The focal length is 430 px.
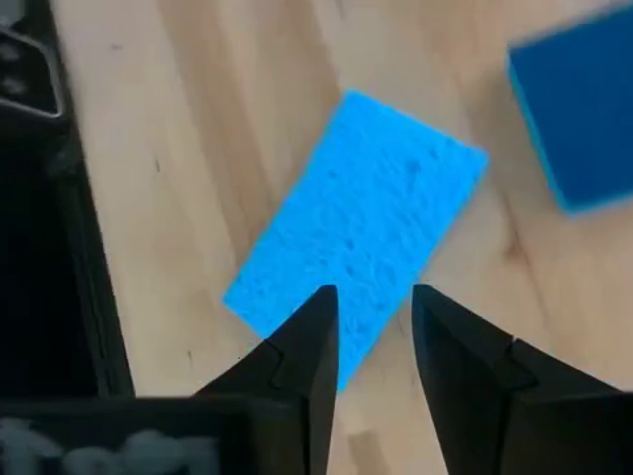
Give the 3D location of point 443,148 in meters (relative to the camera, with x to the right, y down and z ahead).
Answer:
(0.048, -0.033, 0.158)

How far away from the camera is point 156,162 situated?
0.220 m

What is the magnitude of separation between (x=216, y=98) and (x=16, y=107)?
0.090 metres

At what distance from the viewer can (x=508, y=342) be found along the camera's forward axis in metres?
0.072

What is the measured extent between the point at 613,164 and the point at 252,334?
0.510 feet

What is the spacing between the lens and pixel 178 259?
0.211 meters

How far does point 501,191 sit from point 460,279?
3.7 cm

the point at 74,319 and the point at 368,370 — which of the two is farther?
the point at 74,319

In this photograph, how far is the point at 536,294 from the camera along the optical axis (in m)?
0.154

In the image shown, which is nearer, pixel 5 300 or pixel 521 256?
pixel 521 256

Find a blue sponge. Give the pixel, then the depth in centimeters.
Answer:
[358,230], 17.0 centimeters

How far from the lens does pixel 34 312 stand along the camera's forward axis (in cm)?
23.6

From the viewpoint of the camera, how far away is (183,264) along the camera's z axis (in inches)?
8.25

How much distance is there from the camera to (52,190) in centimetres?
23.8

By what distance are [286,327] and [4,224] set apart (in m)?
0.230

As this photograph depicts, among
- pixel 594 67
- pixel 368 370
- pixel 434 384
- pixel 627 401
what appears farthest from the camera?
pixel 368 370

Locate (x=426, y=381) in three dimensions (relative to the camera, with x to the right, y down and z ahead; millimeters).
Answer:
(24, 32, 93)

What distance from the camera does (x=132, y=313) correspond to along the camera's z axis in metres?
0.217
